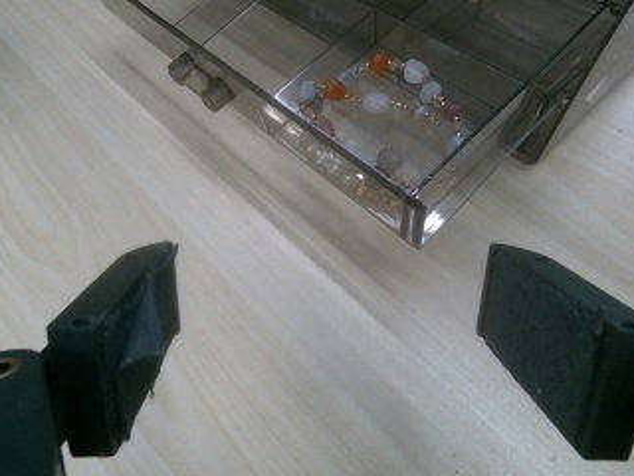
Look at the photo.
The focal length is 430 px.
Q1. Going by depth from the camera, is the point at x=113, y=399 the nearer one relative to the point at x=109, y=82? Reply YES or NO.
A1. YES

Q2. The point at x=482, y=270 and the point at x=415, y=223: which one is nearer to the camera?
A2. the point at x=415, y=223

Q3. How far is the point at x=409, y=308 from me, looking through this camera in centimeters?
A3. approximately 17.0 centimeters

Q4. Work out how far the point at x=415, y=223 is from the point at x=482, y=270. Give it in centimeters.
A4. approximately 5.6 centimeters

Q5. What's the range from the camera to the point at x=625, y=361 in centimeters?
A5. approximately 6.8 centimeters

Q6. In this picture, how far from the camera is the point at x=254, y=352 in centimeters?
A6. approximately 16.3 centimeters

